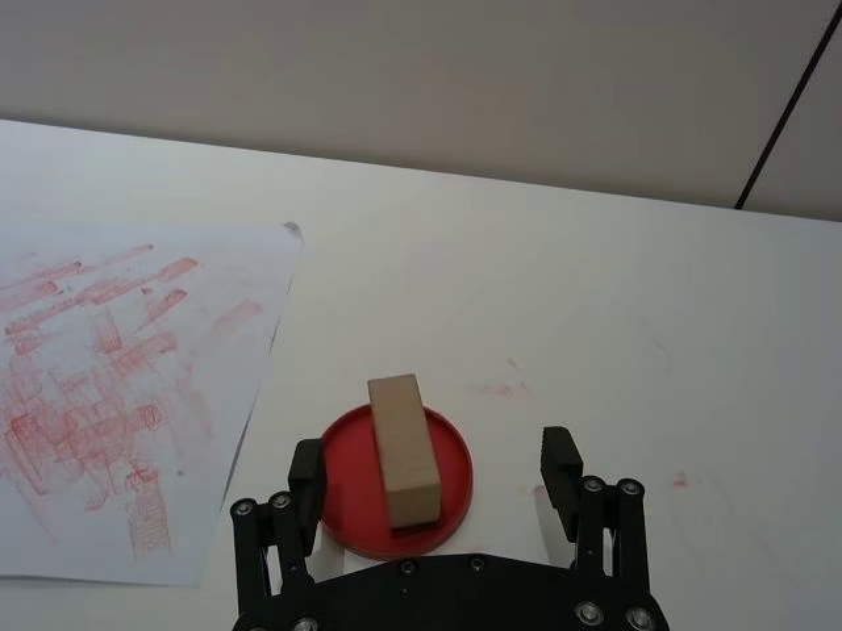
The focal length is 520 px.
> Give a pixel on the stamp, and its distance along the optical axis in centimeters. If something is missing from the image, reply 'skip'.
[404, 451], 18 centimetres
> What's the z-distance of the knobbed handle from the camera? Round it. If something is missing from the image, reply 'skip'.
skip
